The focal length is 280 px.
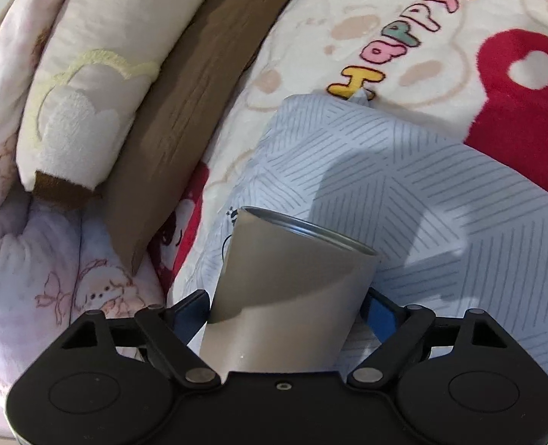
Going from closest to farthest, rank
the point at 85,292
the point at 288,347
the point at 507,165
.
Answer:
1. the point at 288,347
2. the point at 507,165
3. the point at 85,292

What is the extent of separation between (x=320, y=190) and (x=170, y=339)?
0.469ft

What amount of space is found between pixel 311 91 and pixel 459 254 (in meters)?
0.19

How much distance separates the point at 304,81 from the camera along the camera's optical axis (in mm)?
241

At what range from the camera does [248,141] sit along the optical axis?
0.28 m

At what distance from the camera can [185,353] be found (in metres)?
0.07

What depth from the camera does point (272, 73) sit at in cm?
27.1

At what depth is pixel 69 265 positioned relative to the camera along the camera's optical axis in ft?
1.02

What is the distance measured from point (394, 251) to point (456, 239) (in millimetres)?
36

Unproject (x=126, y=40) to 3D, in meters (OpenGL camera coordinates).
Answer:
(-0.148, 0.183, -0.212)

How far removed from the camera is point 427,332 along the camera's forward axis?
7.3 centimetres

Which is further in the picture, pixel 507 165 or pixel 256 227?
pixel 507 165

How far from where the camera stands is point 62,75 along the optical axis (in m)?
0.20

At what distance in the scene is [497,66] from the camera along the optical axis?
0.13 meters

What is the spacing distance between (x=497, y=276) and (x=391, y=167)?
8.6cm

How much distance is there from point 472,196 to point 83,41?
13.47 inches

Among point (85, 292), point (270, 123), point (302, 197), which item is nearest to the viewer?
point (302, 197)

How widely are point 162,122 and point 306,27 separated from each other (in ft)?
0.62

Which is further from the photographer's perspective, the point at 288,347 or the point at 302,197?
the point at 302,197

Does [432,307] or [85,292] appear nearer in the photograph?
[432,307]

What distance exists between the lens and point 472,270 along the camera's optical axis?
11.3 centimetres

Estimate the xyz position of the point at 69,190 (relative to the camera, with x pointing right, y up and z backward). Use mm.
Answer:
(-236, 39, -265)

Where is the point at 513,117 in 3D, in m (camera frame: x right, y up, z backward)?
(0.148, 0.067, -0.120)
